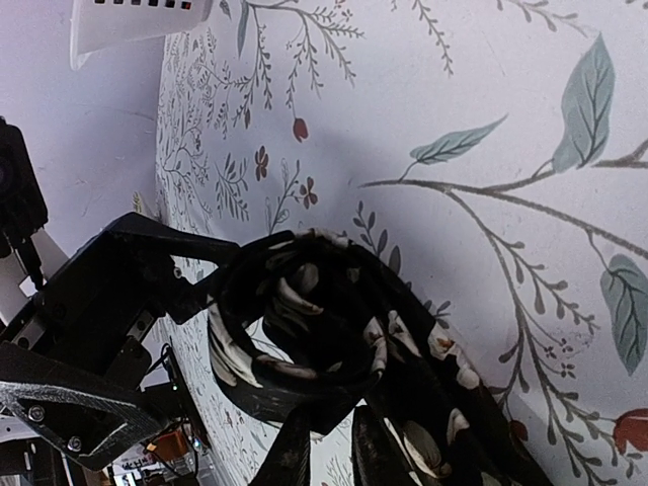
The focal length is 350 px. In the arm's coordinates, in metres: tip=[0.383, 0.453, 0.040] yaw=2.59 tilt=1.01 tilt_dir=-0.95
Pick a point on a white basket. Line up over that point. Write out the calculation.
White basket: at (102, 22)
Where the gripper would land: (330, 417)
Gap right in the picture ~ -0.167 m
Gap up in the picture ~ 0.198 m
Picture right, in the arm's axes = (cos(yaw), sin(yaw)) = (cos(2.59), sin(2.59)) = (-0.852, 0.524)
Picture up, in the arm's axes = (-sin(yaw), cos(yaw)) = (-0.524, -0.852)
Move = gap right * picture right + gap up * picture up = -0.167 * (-0.852, 0.524) + 0.198 * (-0.524, -0.852) = (0.039, -0.256) m
New position = tip + move = (0.383, 0.453) + (0.039, -0.256) = (0.422, 0.197) m
Length of the move = sqrt(0.039**2 + (-0.256)**2) = 0.259 m
Lined up before moving (within 0.02 m)? 0.259 >= 0.02, so no
